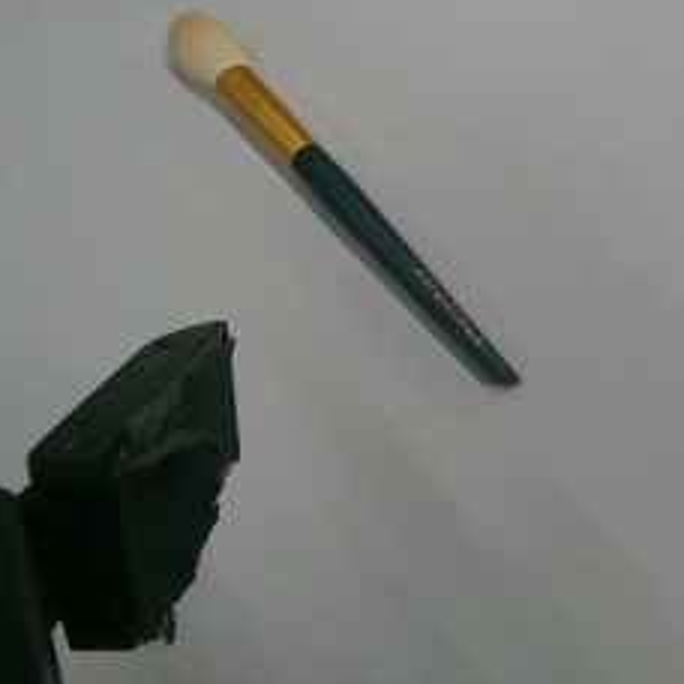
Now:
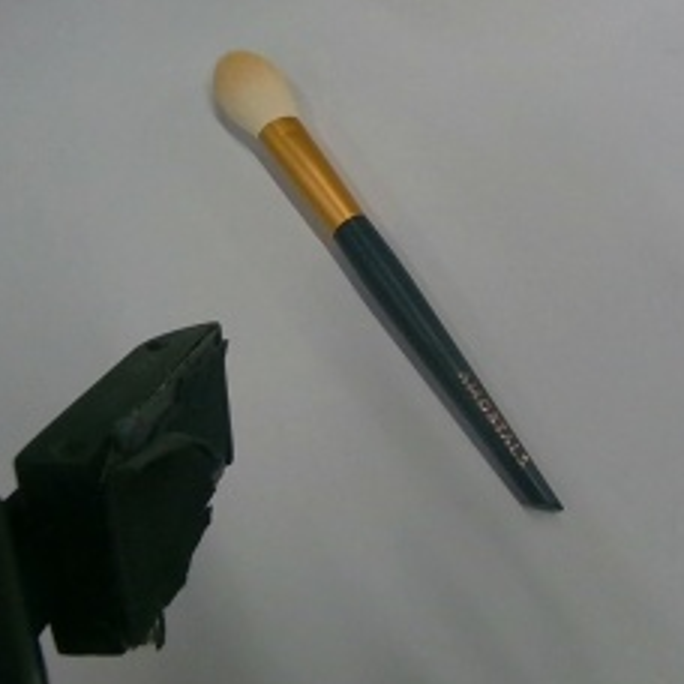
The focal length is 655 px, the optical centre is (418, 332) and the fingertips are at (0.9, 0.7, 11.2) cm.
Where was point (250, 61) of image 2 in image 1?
[202, 19]
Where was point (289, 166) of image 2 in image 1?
[243, 107]
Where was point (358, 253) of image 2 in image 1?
[315, 178]
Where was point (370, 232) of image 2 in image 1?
[326, 160]
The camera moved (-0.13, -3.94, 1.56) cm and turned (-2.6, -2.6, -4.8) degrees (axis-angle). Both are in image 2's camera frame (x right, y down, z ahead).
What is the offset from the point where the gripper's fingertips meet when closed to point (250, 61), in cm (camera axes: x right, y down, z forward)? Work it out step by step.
Same point in image 1: (202, 19)
Lens distortion: small
Corrected for the turn = (202, 19) rotated by (2.6, 2.6, 4.8) degrees = (258, -30)
Shift in y = -30 − 61 = -91 px
Pixels from centre = -30 − 332 = -362 px
Depth = (focal length × move down − pixels from centre × move ahead) / shift = (655 × (-3.94) − (-362) × 1.56) / (-91) = (-2580.7 − (-564.72)) / (-91) = -2015.98 / (-91) = 22.2 cm
Right of the camera = (x − centre x) × depth / focal length = (250 − 418) × 22.2 / 655 = -5.7 cm
Down from the camera = (y − centre y) × depth / focal length = (61 − 332) × 22.2 / 655 = -9.2 cm
Offset = (right, down, depth) − fingertips = (-5.7, -9.2, 22.2) − (0.9, 0.7, 11.2) = (-6.6, -9.9, 11.0) cm
If I closed now, would that point be between the fingertips? no
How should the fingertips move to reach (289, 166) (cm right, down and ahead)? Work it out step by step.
Same point in image 1: (243, 107)
Lens distortion: small
Corrected for the turn = (243, 107) rotated by (2.6, 2.6, 4.8) degrees = (292, 63)
Shift in y = 63 − 166 = -103 px
Pixels from centre = 63 − 332 = -269 px
Depth = (focal length × move down − pixels from centre × move ahead) / shift = (655 × (-3.94) − (-269) × 1.56) / (-103) = (-2580.7 − (-419.64)) / (-103) = -2161.06 / (-103) = 21.0 cm
Right of the camera = (x − centre x) × depth / focal length = (289 − 418) × 21.0 / 655 = -4.1 cm
Down from the camera = (y − centre y) × depth / focal length = (166 − 332) × 21.0 / 655 = -5.3 cm
Offset = (right, down, depth) − fingertips = (-4.1, -5.3, 21.0) − (0.9, 0.7, 11.2) = (-5.0, -6.0, 9.8) cm
If I closed now, would that point be between the fingertips? no
